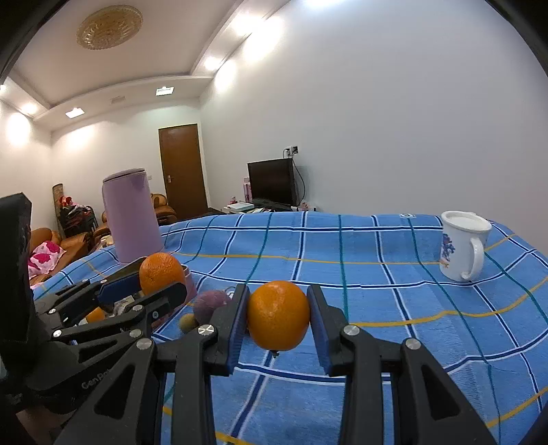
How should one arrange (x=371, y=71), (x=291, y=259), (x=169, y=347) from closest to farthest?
(x=169, y=347) < (x=291, y=259) < (x=371, y=71)

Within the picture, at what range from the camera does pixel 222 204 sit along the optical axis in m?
3.844

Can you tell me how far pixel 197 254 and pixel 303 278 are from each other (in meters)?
0.263

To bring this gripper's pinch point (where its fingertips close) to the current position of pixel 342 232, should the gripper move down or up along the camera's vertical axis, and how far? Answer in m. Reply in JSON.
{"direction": "up", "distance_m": 0.042}

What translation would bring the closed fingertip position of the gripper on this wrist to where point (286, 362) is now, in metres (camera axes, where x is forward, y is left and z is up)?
(0.052, -0.009, -0.089)

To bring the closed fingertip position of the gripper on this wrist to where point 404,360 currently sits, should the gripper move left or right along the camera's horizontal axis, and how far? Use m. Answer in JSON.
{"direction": "right", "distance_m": 0.045}

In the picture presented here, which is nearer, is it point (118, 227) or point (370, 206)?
point (118, 227)

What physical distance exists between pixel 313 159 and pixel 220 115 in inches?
89.28

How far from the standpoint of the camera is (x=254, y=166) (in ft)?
7.444

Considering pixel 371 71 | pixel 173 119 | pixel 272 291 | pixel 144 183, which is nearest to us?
pixel 272 291

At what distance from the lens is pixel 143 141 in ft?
11.174

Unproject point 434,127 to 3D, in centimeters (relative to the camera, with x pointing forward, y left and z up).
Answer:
(84.7, -92.1, 63.0)

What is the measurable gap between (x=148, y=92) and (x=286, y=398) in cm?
466.0

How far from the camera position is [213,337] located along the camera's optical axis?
7.2 cm

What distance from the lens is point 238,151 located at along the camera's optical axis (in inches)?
110.26

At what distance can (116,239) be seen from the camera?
413 millimetres

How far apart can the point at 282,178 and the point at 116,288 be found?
6.277 feet

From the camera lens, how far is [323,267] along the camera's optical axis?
356mm

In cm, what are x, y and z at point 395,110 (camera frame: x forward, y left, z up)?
(101.1, -76.2, 80.2)

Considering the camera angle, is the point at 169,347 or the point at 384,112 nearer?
the point at 169,347

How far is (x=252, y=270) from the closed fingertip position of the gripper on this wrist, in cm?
24.9

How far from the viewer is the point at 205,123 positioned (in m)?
3.717

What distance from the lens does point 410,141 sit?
1010 millimetres

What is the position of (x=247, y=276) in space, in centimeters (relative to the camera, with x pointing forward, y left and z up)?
(35.9, 5.0, -7.0)

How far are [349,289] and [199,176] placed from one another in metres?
4.614

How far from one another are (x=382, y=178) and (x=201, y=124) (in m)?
4.079

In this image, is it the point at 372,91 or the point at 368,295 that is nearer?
the point at 368,295
